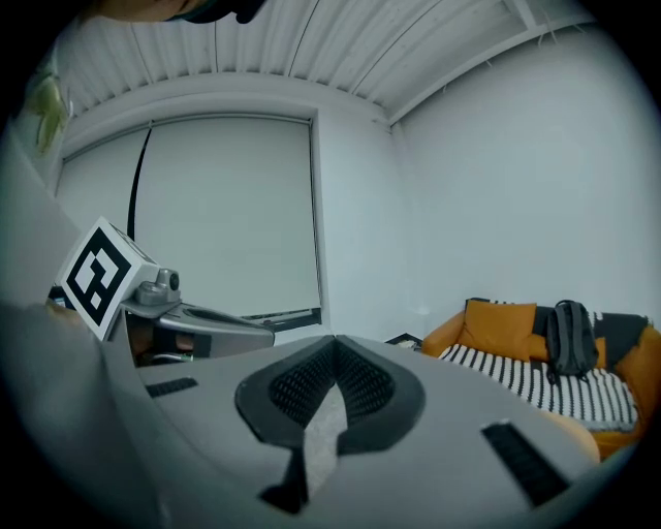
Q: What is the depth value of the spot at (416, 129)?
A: 1.35 m
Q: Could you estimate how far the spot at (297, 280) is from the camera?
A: 1.33 m
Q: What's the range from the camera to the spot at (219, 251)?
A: 1.09 m
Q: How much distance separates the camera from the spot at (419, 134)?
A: 1.34 m
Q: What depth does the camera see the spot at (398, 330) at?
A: 1.61 m
